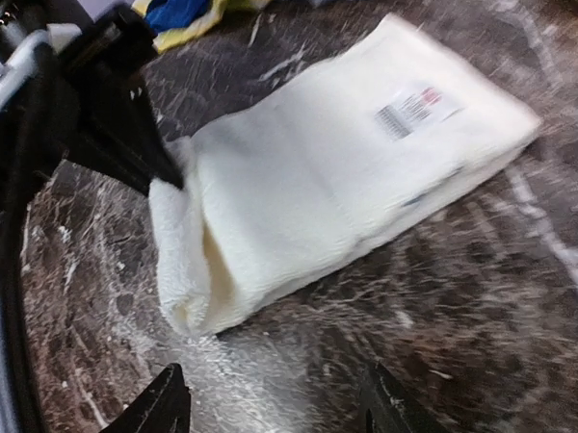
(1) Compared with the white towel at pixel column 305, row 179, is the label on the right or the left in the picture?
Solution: right
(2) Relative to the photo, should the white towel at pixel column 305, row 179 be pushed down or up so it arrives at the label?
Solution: up
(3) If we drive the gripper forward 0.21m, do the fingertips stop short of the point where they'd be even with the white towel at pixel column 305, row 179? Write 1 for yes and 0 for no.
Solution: 0
